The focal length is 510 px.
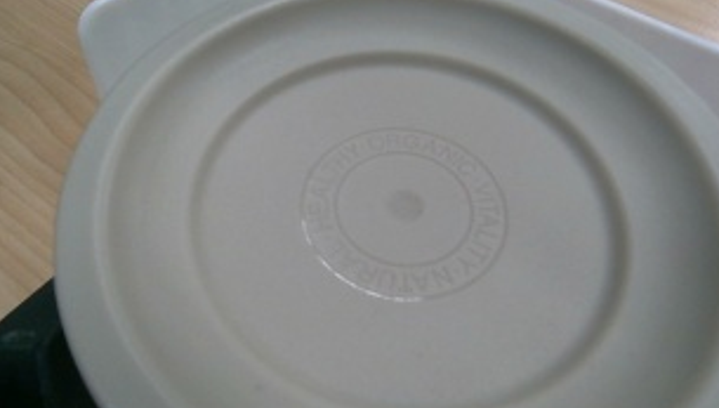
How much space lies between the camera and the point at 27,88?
0.262 m

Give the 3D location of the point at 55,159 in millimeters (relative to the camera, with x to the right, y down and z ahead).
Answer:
(-143, -21, 234)

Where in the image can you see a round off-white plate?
[409,241]

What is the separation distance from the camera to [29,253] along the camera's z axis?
0.201 metres

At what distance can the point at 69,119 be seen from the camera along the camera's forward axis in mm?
251

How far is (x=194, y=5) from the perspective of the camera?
0.183m

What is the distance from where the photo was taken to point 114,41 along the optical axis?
162mm

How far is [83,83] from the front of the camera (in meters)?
0.267

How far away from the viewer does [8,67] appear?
0.890ft

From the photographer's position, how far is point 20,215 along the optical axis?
21.2 centimetres
